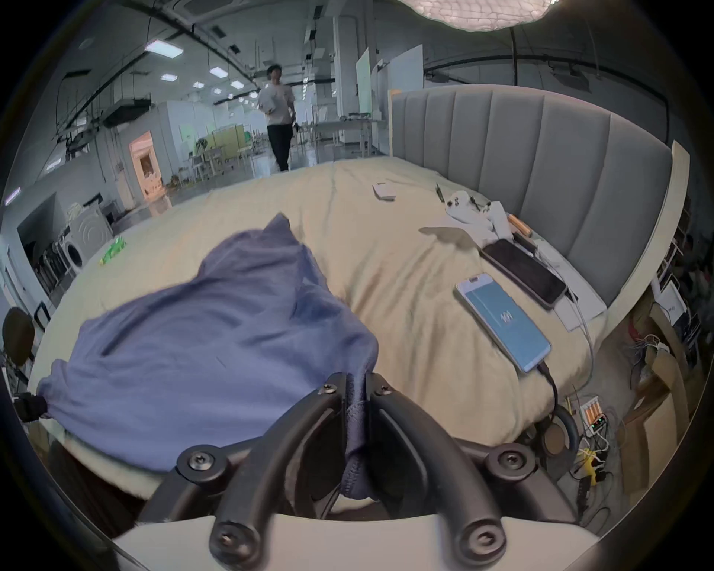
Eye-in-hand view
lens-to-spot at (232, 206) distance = 58 cm
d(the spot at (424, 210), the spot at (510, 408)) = 43 cm
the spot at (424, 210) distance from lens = 46 cm
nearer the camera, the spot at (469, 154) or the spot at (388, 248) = the spot at (388, 248)
